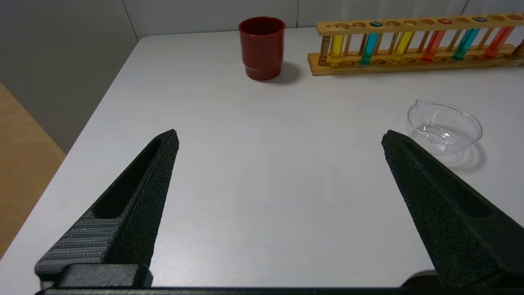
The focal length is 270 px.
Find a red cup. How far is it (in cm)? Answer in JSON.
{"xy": [260, 29], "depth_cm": 49.4}
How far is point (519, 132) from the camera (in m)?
0.380
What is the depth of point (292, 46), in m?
0.568
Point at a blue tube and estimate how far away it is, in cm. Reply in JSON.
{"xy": [463, 47], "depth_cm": 48.4}
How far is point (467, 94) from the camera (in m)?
0.444
